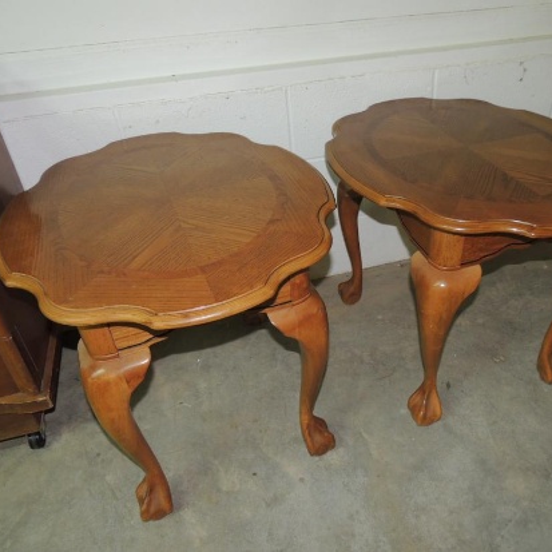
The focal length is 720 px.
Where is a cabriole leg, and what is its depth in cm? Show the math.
Pixel: (120, 420)
Edges: (82, 340), (161, 517)
Span in pixels = √((161 − 82)² + (517 − 340)²) = 194 px
Physical span ≈ 34.8 cm
Distance = focal length × physical span ÷ span in pixels = 720 × 34.8 ÷ 194 = 129.2 cm
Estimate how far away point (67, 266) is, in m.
1.239
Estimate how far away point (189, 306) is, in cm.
116.2
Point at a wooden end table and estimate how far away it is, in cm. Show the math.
Pixel: (171, 262)
Edges: (0, 276), (329, 246)
Span in pixels = √((329 − 0)² + (276 − 246)²) = 330 px
Physical span ≈ 60.7 cm
Distance = focal length × physical span ÷ span in pixels = 720 × 60.7 ÷ 330 = 132.4 cm
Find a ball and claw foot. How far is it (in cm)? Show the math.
Pixel: (154, 497)
Edges: (153, 475), (155, 520)
Span in pixels = √((155 − 153)² + (520 − 475)²) = 45 px
Physical span ≈ 9.5 cm
Distance = focal length × physical span ÷ span in pixels = 720 × 9.5 ÷ 45 = 152.0 cm
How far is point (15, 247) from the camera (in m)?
1.284
